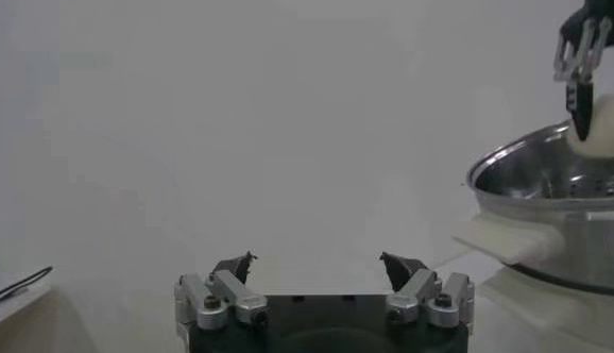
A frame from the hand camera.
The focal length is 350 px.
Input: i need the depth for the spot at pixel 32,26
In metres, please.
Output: about 0.537 m
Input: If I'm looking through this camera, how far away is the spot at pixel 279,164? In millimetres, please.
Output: about 618 mm
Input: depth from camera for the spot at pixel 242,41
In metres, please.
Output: about 0.579 m
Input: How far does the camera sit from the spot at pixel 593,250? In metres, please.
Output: about 0.238 m
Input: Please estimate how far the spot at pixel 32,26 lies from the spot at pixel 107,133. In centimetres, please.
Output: about 19.6 cm
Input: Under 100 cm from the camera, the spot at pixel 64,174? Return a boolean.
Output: true
